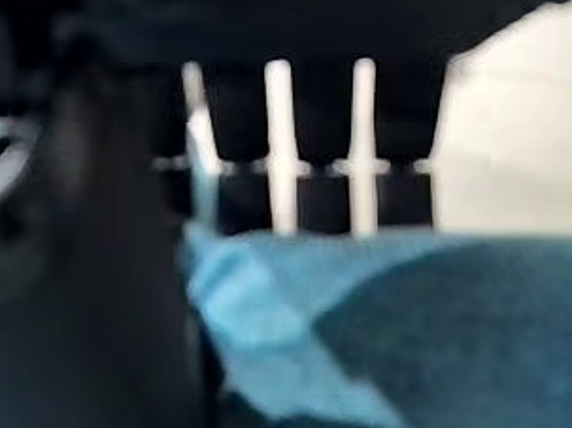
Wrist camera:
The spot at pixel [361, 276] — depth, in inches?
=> 4
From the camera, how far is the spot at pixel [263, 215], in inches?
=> 6
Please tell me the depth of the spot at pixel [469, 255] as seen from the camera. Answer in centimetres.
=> 11
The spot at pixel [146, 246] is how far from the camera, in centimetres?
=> 7
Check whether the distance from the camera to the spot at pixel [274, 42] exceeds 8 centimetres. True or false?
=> false
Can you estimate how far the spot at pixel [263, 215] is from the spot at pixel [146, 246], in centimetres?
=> 7
